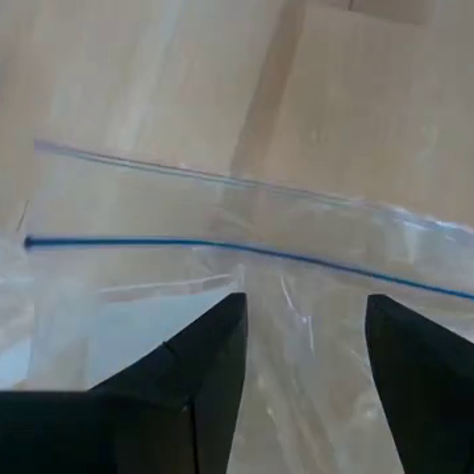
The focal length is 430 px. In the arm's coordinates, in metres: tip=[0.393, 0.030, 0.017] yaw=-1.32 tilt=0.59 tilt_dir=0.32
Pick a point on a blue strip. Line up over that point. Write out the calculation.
Blue strip: pixel (36, 242)
Going straight down, the gripper lands at: (306, 320)
Offset right in the image: about -0.087 m
Offset up in the image: about 0.024 m
Image right, in the arm's axes = (cos(yaw), sin(yaw)) = (cos(-1.32), sin(-1.32)) = (0.248, -0.969)
Image up, in the arm's axes = (-sin(yaw), cos(yaw)) = (0.969, 0.248)
Move = offset right * image right + offset up * image up = -0.087 * (0.248, -0.969) + 0.024 * (0.969, 0.248) = (0.002, 0.090) m
New position = tip + move = (0.393, 0.030) + (0.002, 0.090) = (0.395, 0.120) m
Length of the move = sqrt(0.002^2 + 0.090^2) = 0.090 m
Lined up before moving (within 0.02 m)? 0.090 >= 0.02, so no
